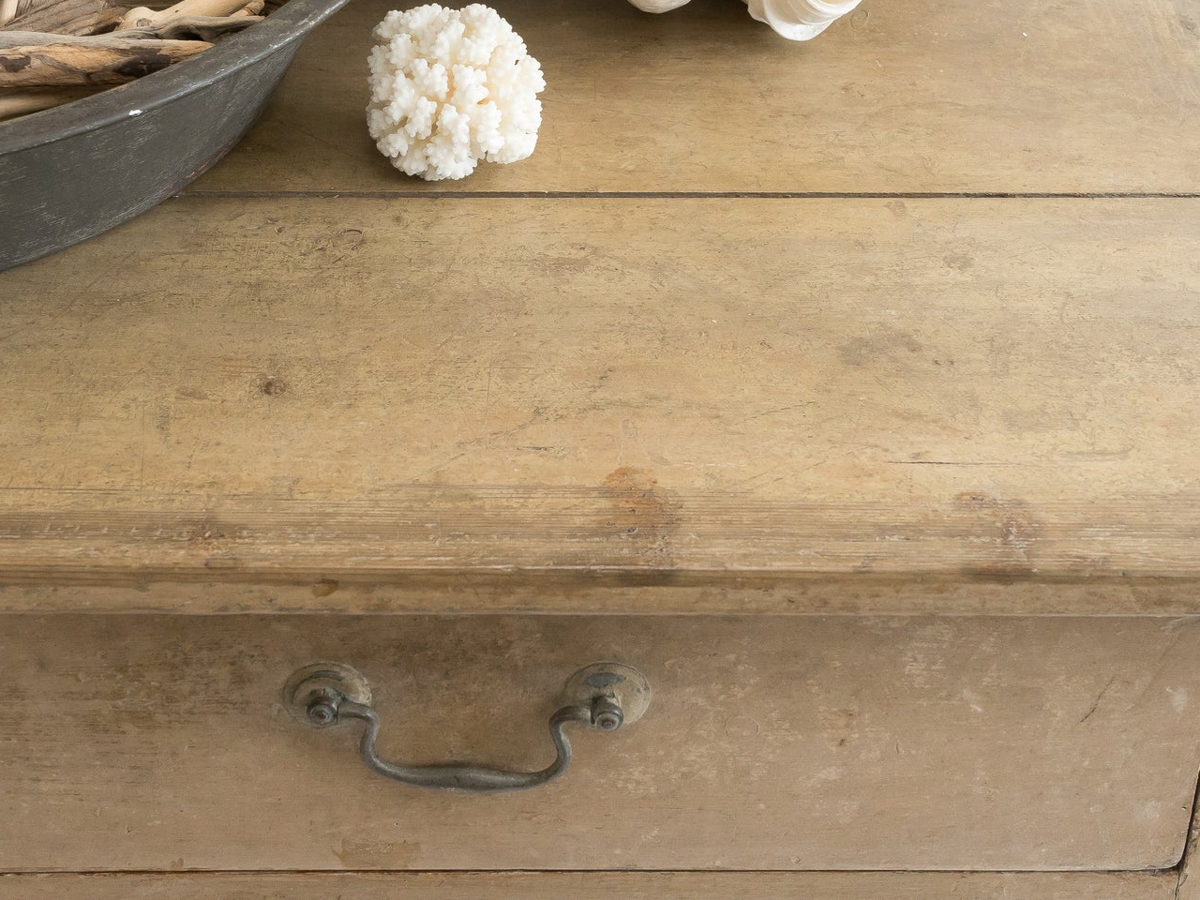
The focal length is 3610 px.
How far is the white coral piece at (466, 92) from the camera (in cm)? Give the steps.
Endpoints: (368, 82), (545, 82)
True size ≈ 7.1 cm
Size in pixels = 545 − 368 = 177 px
Distance from the camera = focal length × true size / size in pixels = 3610 × 7.1 / 177 = 144.8 cm
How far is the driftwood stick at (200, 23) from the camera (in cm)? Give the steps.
Endpoints: (149, 34), (263, 13)
True size ≈ 4.4 cm
Size in pixels = √((263 − 149)² + (34 − 13)²) = 116 px
Distance from the camera = focal length × true size / size in pixels = 3610 × 4.4 / 116 = 136.9 cm
